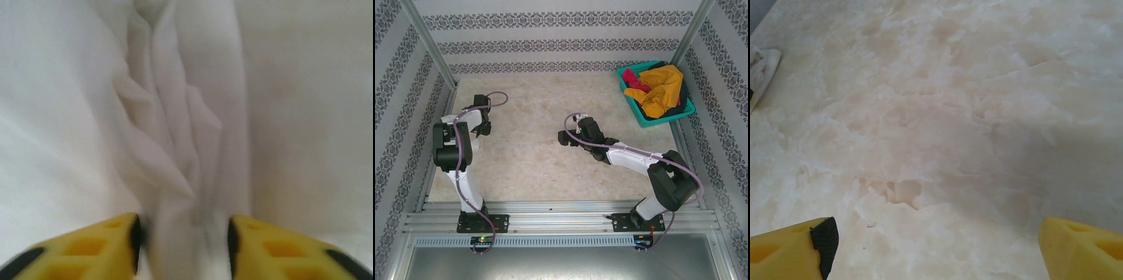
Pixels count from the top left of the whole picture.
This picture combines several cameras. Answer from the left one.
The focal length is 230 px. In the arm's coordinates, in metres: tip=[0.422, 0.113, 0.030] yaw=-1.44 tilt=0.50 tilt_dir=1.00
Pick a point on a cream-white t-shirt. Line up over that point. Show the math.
Cream-white t-shirt: at (175, 105)
Spot straight below the gripper: (192, 216)
Offset right in the image ≈ -0.010 m
Offset up in the image ≈ 0.049 m
Image right, in the arm's axes = (cos(yaw), sin(yaw)) = (cos(-1.44), sin(-1.44)) = (0.130, -0.991)
Image up, in the arm's axes = (-sin(yaw), cos(yaw)) = (0.991, 0.130)
Move = offset right · image right + offset up · image up = -0.010 · (0.130, -0.991) + 0.049 · (0.991, 0.130) = (0.047, 0.016) m
Goal = tip + move = (0.422, 0.113) + (0.047, 0.016) = (0.469, 0.129) m
Length of the move = √(0.047² + 0.016²) = 0.050 m
Lined up before the move (within 0.02 m)? 0.050 ≥ 0.02, so no
